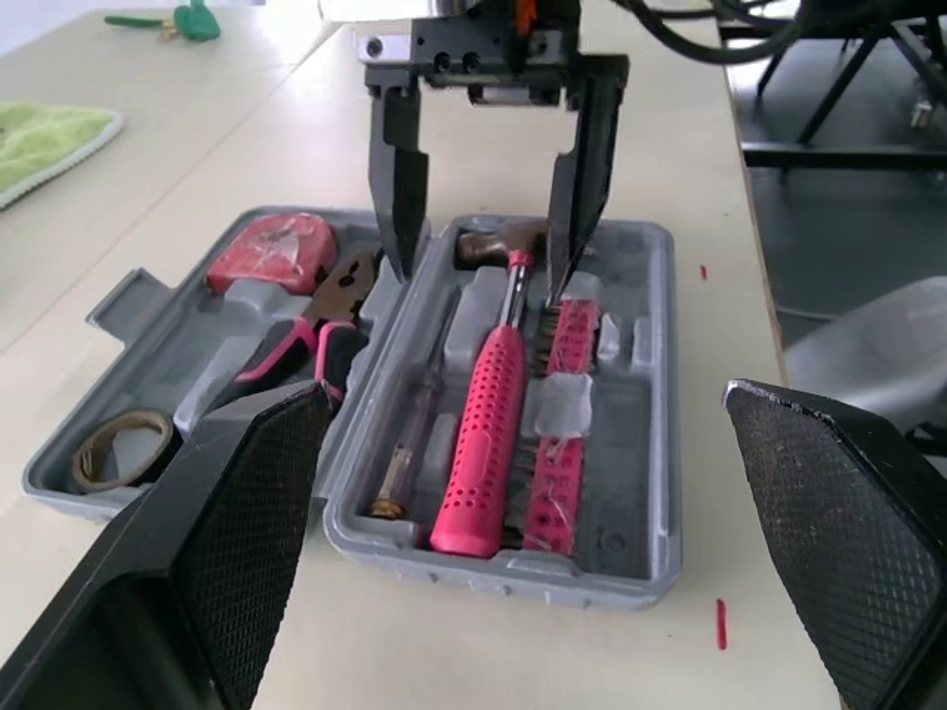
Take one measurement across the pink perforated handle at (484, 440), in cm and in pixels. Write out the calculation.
Actual size ≈ 2.1 cm
Opposite edges: (459, 436), (514, 445)
Apparent size = sqrt((514 - 459)^2 + (445 - 436)^2) = 56 px
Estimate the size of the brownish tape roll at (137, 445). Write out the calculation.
Actual size ≈ 4.2 cm
Opposite edges: (72, 458), (180, 438)
Apparent size = sqrt((180 - 72)^2 + (458 - 438)^2) = 110 px
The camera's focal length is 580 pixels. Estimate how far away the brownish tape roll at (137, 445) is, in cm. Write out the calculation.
Distance = focal length * actual size / apparent size = 580 * 4.2 / 110 = 22.1 cm
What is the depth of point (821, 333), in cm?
41.3
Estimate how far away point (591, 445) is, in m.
0.226
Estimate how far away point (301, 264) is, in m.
0.299
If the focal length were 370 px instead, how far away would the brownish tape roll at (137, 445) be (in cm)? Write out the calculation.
Distance = focal length * actual size / apparent size = 370 * 4.2 / 110 = 14.1 cm
